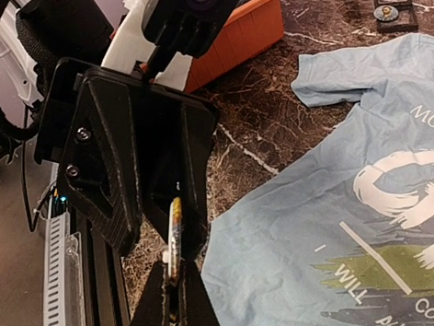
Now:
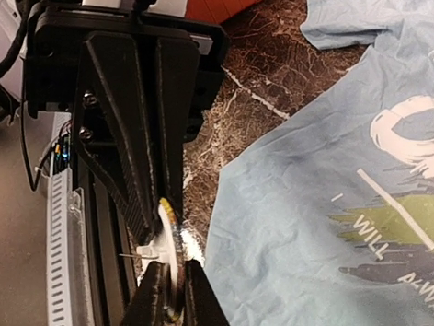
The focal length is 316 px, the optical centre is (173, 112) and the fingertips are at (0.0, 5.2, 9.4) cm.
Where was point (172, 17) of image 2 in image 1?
[174, 89]
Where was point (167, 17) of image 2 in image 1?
[171, 89]
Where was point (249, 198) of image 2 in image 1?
[238, 248]
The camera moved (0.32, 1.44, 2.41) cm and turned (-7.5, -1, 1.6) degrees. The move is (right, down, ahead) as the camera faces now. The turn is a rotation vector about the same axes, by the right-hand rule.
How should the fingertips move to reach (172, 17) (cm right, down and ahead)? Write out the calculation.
Same point in image 1: (174, 89)
Lens distortion: too large to triangulate
Estimated depth ≈ 15.4 cm
Right of the camera ≈ -0.1 cm
Down from the camera ≈ -4.8 cm
Offset = (right, down, depth) − fingertips = (-0.1, -4.8, 15.4) − (0.0, 5.2, 9.4) = (-0.1, -10.0, 6.0) cm
Would closing now pinch that exact spot? no
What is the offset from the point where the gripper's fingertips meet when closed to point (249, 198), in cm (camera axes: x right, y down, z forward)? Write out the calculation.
Same point in image 1: (238, 248)
Lens distortion: too large to triangulate
Estimated depth ≈ 27.0 cm
Right of the camera ≈ 6.8 cm
Down from the camera ≈ 7.6 cm
Offset = (right, down, depth) − fingertips = (6.8, 7.6, 27.0) − (0.0, 5.2, 9.4) = (6.8, 2.4, 17.6) cm
Would closing now pinch that exact spot? no
